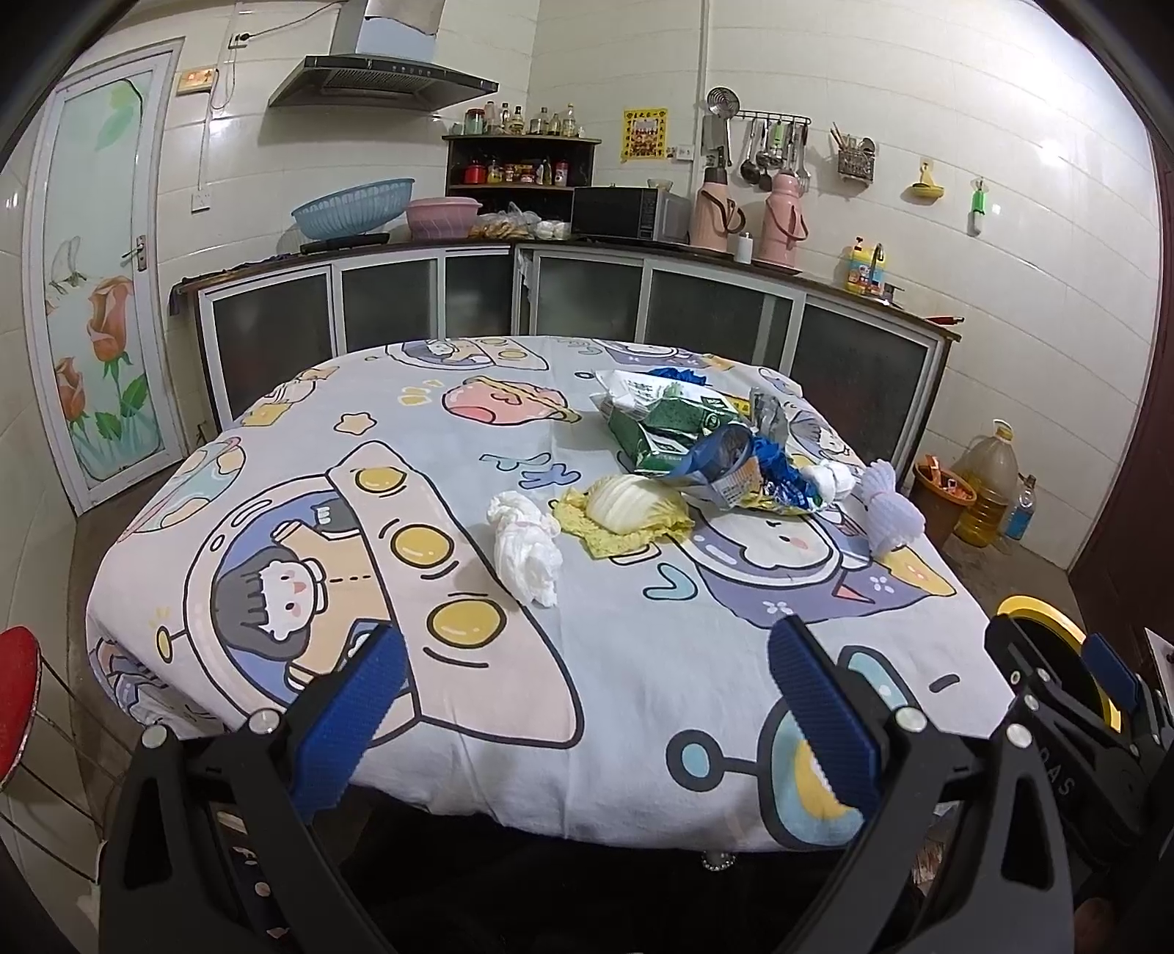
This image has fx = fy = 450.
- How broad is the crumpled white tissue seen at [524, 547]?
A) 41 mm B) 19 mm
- A)
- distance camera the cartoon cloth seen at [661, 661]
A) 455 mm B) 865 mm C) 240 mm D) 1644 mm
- C)
